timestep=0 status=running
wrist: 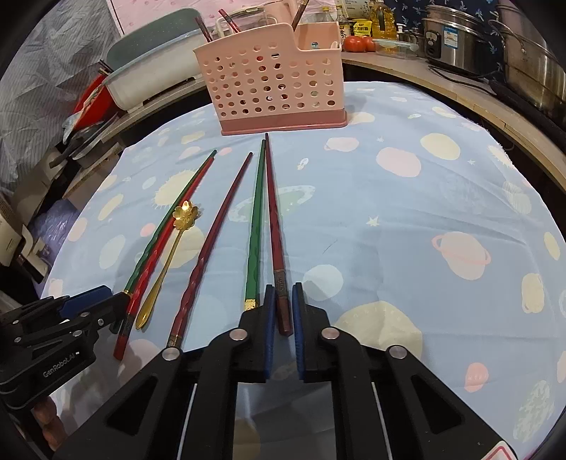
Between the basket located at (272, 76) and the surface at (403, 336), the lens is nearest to the surface at (403, 336).
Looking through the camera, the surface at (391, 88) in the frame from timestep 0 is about 35.1 centimetres away.
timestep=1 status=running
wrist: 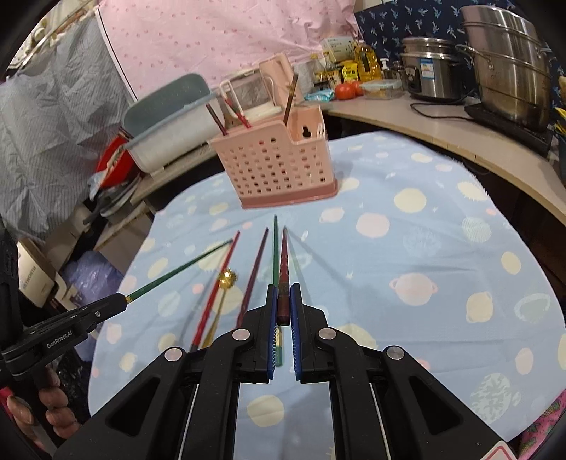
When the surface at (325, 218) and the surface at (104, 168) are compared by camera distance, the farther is the surface at (104, 168).
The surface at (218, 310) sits 25.8 centimetres from the camera.
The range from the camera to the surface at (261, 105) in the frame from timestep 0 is 24.7 centimetres.
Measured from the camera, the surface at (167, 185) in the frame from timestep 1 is 69.7 centimetres away.
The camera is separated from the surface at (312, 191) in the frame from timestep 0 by 18.0 centimetres.
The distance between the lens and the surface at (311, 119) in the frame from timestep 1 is 32.6 centimetres.
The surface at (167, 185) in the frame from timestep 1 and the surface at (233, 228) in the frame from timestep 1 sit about 49.3 centimetres from each other.
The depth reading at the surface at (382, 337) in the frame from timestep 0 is 10.1 centimetres.
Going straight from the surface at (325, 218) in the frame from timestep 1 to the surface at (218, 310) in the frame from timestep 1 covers 20.0 centimetres.
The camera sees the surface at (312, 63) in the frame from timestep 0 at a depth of 19.0 centimetres.
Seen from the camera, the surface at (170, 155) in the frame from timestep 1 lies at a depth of 71.0 centimetres.
